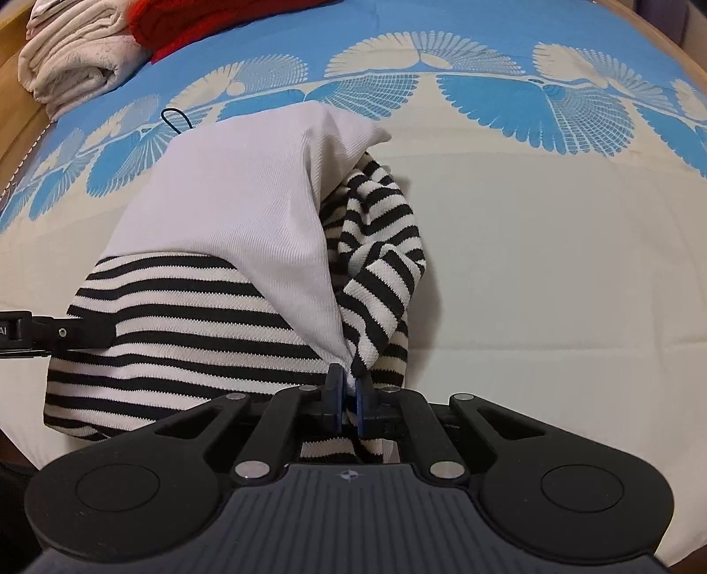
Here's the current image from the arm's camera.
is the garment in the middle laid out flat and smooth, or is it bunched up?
it's bunched up, with parts of it loosely folded over each other.

Say which is more distant from the camera: pixel (x=491, y=78) or pixel (x=279, y=141).
pixel (x=491, y=78)

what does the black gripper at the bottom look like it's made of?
it looks like it's mostly made of black plastic.

In three-dimensional space, how far apart are the bedsheet located at (x=530, y=264) and the garment located at (x=230, y=207)?
approx. 202 millimetres

ok so the bedsheet located at (x=530, y=264) and the garment located at (x=230, y=207), which one is further away from the camera in this shot
the bedsheet

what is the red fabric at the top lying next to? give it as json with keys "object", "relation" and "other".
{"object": "red fabric", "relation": "next to", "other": "stack of pale folded cloths"}

